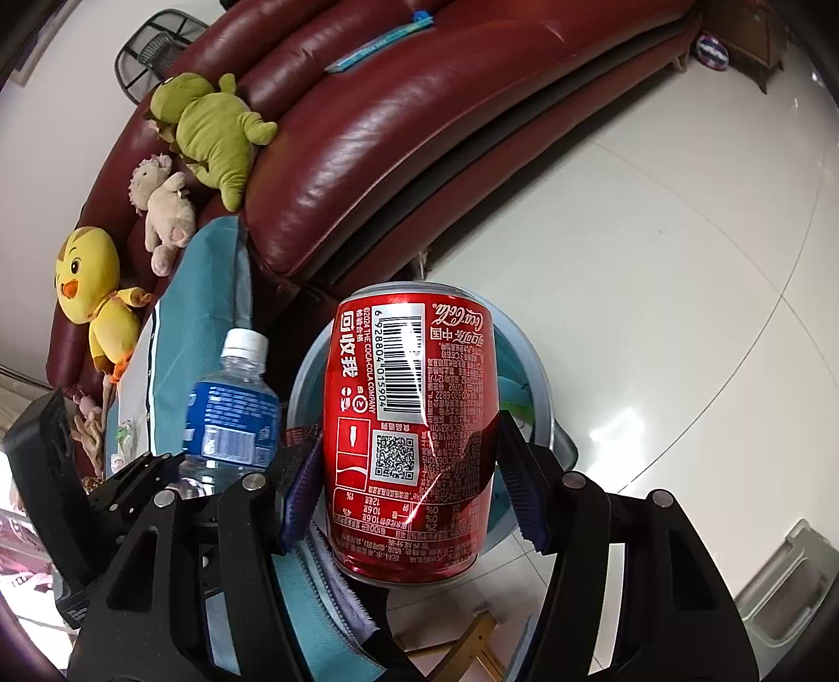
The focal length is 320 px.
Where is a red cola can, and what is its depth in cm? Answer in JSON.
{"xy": [412, 382], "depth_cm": 9.0}
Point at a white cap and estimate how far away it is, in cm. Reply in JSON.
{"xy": [249, 344], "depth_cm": 19.3}
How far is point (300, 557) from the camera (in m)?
0.217
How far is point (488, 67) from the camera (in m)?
0.404
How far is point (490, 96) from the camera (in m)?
0.434
